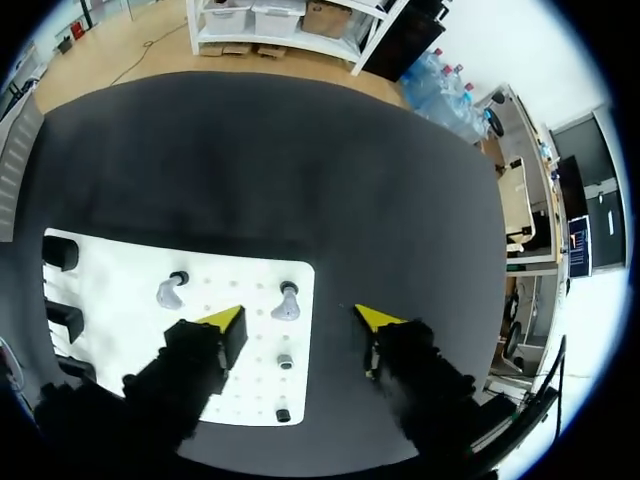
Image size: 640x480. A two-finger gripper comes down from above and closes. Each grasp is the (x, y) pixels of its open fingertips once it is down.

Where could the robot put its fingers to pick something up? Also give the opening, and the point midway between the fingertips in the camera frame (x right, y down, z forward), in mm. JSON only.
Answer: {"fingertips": [[155, 295], [200, 281]], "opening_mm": 38, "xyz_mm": [-88, 37, 120]}

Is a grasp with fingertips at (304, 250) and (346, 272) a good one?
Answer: No

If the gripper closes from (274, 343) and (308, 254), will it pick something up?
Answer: Yes

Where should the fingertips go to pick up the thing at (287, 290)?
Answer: [[257, 288], [309, 304]]

